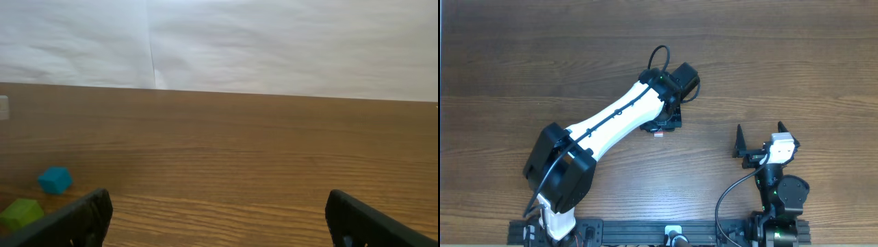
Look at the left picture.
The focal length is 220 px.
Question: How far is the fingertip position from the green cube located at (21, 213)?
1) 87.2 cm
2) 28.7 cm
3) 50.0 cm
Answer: 2) 28.7 cm

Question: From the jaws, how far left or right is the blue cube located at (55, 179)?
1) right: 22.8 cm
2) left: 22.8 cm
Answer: 2) left: 22.8 cm

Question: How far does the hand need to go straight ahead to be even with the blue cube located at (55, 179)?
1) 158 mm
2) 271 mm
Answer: 1) 158 mm

